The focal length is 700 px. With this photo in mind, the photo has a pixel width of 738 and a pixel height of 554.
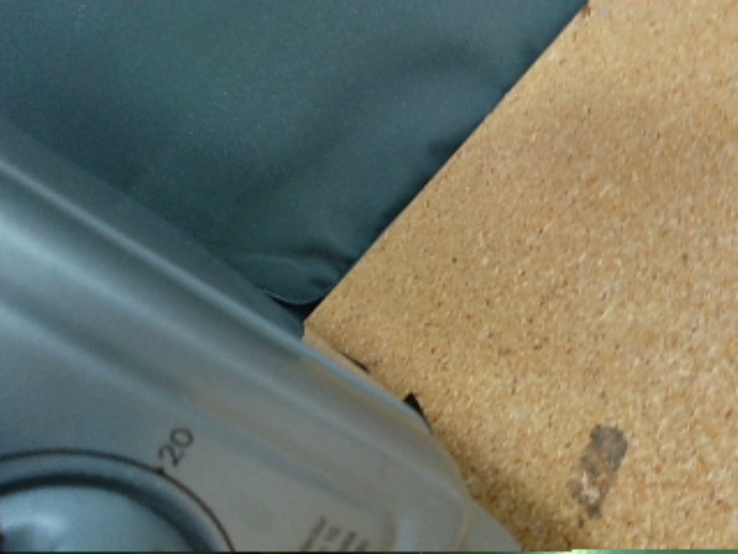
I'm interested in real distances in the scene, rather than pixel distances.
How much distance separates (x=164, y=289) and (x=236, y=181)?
0.893 feet

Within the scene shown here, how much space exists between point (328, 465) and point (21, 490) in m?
0.034

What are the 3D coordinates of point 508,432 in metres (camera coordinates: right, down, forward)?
(0.038, 0.047, 0.209)

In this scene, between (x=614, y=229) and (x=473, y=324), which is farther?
(x=473, y=324)

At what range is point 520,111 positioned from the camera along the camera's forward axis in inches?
12.09

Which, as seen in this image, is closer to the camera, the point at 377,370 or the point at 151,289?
the point at 151,289

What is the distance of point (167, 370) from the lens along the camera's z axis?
0.261 feet

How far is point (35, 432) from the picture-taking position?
0.076 meters

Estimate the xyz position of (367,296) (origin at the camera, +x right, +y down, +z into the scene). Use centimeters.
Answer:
(-0.6, 1.0, 32.5)

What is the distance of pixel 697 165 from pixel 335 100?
181 mm

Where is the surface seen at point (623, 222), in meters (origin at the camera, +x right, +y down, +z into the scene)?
(0.075, -0.016, 0.220)

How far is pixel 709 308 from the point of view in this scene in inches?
7.05

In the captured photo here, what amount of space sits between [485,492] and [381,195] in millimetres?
186

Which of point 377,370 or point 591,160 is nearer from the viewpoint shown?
point 591,160

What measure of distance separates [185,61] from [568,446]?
24.0 cm

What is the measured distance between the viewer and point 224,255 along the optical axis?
362mm

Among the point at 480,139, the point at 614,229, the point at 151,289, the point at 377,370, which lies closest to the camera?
the point at 151,289

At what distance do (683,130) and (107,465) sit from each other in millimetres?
200

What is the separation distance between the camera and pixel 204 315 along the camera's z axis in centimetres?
8.3

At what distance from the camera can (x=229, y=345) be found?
83 millimetres

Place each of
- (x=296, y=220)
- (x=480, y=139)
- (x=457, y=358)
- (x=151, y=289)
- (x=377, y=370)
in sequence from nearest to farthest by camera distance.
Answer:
(x=151, y=289) < (x=457, y=358) < (x=377, y=370) < (x=480, y=139) < (x=296, y=220)

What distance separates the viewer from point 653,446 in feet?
0.558

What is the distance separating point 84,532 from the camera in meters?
0.075
